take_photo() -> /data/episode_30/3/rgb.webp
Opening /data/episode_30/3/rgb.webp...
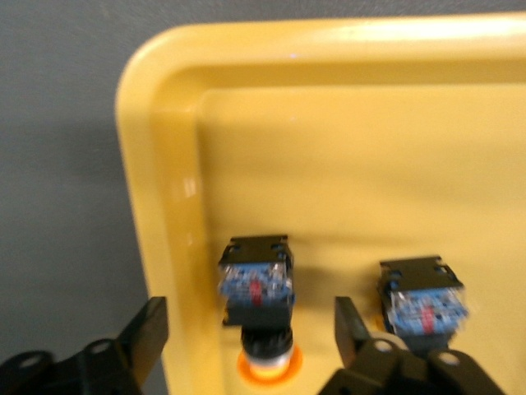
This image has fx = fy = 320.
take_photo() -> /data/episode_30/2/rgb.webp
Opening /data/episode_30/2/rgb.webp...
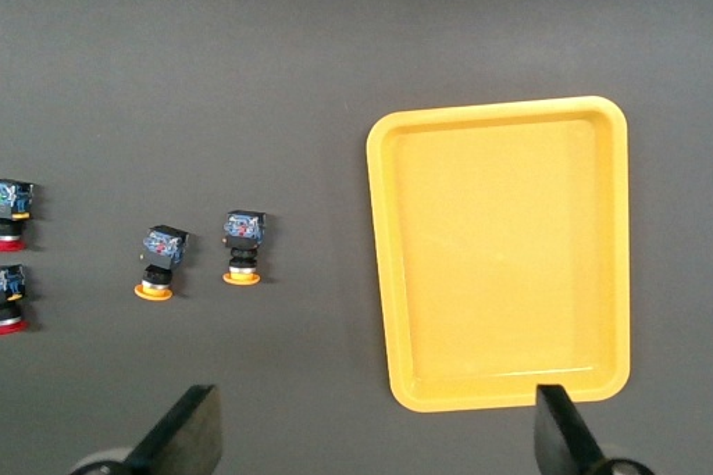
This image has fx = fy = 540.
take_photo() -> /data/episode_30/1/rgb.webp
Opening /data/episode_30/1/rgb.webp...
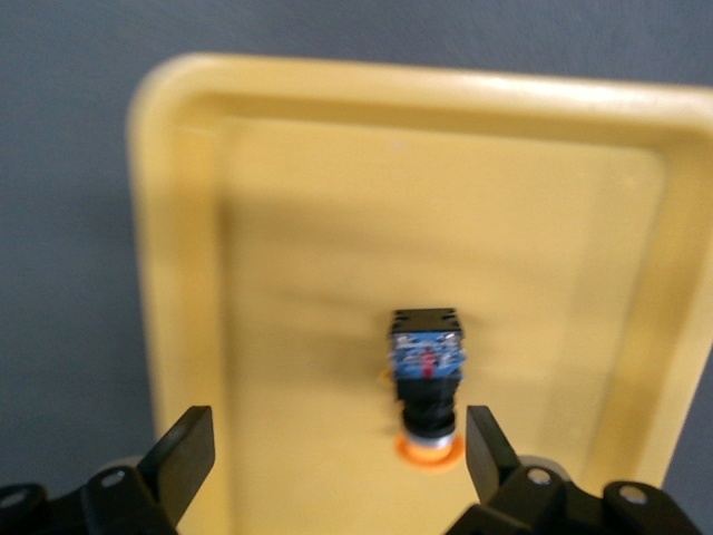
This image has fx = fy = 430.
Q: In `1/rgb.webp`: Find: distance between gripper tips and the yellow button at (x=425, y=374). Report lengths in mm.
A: It's 61 millimetres.
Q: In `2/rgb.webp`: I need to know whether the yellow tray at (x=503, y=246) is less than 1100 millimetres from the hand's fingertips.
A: yes
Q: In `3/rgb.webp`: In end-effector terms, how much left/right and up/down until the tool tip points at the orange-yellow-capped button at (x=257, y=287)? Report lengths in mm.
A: 7 millimetres right and 18 millimetres up.
